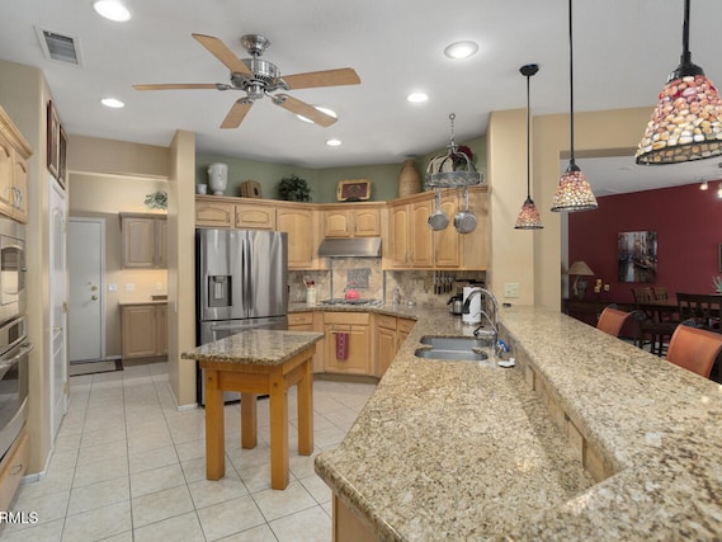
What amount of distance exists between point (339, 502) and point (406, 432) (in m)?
0.28

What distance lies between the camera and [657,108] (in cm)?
110

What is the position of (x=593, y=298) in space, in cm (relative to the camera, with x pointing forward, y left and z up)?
(791, -443, -53)

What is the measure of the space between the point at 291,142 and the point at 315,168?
1.08 meters

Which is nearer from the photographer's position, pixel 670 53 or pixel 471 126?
pixel 670 53

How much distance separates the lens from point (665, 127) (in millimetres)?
1069

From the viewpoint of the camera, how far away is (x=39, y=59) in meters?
2.48

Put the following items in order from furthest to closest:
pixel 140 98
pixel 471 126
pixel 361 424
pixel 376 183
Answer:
pixel 376 183, pixel 471 126, pixel 140 98, pixel 361 424

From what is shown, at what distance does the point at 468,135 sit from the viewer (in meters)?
4.02

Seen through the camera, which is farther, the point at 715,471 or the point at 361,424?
the point at 361,424

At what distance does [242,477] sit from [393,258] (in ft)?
9.31

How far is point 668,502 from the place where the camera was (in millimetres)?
646

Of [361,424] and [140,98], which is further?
[140,98]

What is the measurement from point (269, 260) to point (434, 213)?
177 cm

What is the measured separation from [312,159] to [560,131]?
2697mm

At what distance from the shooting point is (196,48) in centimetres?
240

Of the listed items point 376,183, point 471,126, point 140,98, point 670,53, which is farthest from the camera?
point 376,183

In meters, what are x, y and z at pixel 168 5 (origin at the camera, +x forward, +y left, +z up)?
(2.00, 0.95, 1.30)

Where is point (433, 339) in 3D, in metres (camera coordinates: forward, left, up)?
(2.85, -0.50, -0.47)

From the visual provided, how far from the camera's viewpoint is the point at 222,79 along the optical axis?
2.80m

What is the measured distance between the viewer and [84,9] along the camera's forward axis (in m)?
2.02

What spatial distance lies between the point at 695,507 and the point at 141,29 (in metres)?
2.84

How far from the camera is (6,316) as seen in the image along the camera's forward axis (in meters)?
2.17
